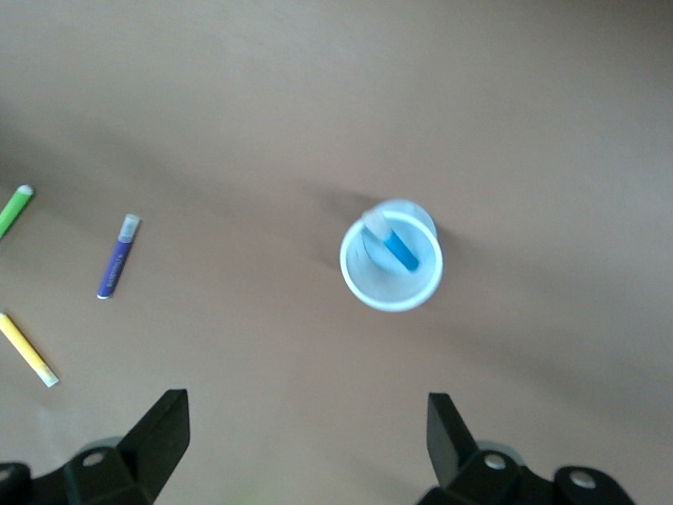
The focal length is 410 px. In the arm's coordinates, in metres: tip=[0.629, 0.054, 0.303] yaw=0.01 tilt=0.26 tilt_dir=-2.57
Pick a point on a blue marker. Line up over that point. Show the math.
Blue marker: at (374, 221)
Where the gripper would land: (386, 240)
Offset right in the picture: about 0.000 m
Offset up in the picture: about 0.039 m
Picture right, in the arm's axes = (cos(yaw), sin(yaw)) = (cos(0.01), sin(0.01)) = (1.000, 0.010)
Picture up, in the arm's axes = (-sin(yaw), cos(yaw)) = (-0.010, 1.000)
Move = offset right * picture right + offset up * picture up = 0.000 * (1.000, 0.010) + 0.039 * (-0.010, 1.000) = (0.000, 0.039) m
Target = tip + move = (0.629, 0.054) + (0.000, 0.039) = (0.629, 0.093) m
Length of the move = sqrt(0.000^2 + 0.039^2) = 0.039 m
Lined up before moving (within 0.02 m)? 0.039 >= 0.02, so no
